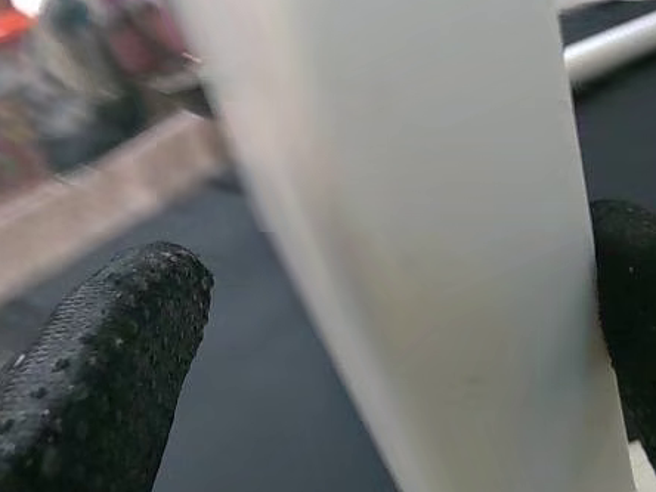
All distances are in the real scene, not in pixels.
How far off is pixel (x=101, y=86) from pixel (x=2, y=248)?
Approximately 33.3 cm.

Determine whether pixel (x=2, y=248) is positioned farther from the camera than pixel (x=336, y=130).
Yes.

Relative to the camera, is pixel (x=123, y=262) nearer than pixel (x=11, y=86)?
Yes.

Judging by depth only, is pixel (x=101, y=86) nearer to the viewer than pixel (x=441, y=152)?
No.

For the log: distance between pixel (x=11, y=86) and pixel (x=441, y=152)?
Approximately 112.7 cm.

